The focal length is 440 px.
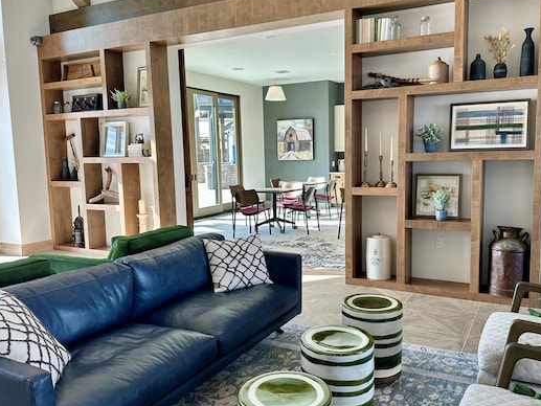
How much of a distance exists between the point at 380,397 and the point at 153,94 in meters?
4.24

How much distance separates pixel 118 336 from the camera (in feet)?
7.54

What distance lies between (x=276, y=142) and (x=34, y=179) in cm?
603

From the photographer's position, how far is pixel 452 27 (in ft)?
12.9

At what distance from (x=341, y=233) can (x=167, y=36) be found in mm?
3827

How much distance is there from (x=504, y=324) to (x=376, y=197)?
2393mm

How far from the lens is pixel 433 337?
10.2 ft

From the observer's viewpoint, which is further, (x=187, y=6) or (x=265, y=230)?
(x=265, y=230)

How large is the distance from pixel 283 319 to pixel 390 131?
231 cm

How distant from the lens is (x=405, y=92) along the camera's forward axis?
3.93 m

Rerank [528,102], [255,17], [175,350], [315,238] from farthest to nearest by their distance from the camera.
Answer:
[315,238]
[255,17]
[528,102]
[175,350]

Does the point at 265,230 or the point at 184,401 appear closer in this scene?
the point at 184,401

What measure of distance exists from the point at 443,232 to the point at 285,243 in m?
2.71

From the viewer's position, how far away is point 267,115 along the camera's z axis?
441 inches

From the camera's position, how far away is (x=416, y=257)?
14.2ft

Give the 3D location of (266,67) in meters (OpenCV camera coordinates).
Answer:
(-0.07, -2.64, 8.72)

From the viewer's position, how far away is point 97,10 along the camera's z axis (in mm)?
5783

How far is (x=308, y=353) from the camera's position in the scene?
79.9 inches

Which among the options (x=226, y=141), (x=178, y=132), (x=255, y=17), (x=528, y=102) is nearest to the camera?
(x=528, y=102)

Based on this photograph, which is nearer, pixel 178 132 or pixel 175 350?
pixel 175 350

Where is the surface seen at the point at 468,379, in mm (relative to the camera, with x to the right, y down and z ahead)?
(1143, 1019, 2501)

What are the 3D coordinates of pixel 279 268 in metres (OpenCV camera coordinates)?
(0.07, 0.46, 3.14)

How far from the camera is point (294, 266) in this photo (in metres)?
3.12
